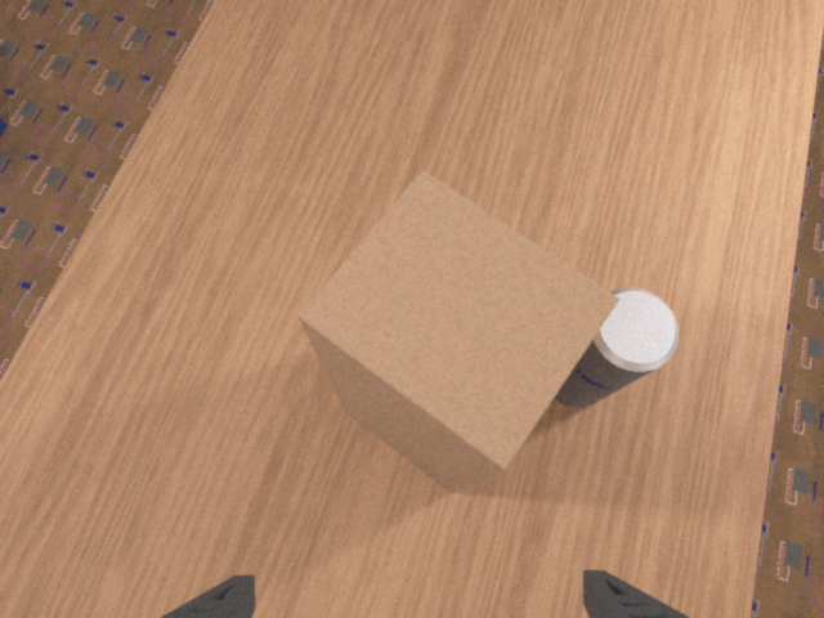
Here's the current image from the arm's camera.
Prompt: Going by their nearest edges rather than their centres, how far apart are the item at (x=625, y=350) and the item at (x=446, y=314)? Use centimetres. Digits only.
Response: 2.8

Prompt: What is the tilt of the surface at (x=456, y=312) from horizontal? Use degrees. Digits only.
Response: 0

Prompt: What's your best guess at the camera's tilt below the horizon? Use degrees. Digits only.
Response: 71

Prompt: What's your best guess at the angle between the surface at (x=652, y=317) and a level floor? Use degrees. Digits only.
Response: 0

